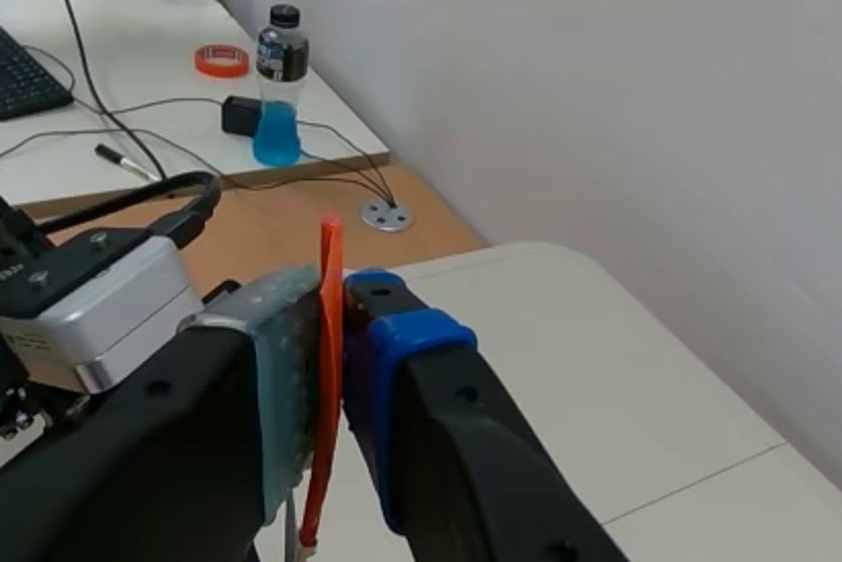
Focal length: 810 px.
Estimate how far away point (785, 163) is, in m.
0.685
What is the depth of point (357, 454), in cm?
51.8
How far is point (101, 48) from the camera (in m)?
1.355
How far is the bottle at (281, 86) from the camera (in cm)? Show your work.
Physical size ≈ 22.9 cm
Edges: (279, 167), (285, 5)
Apparent size = sqrt((285 - 279)^2 + (167 - 5)^2) = 162 px
Distance from the camera = focal length * physical size / apparent size = 810 * 22.9 / 162 = 114.5 cm
